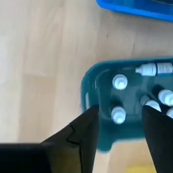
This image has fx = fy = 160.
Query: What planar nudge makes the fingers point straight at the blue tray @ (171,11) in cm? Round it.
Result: right by 7 cm; up by 8 cm
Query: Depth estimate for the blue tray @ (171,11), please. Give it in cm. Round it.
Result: 20 cm
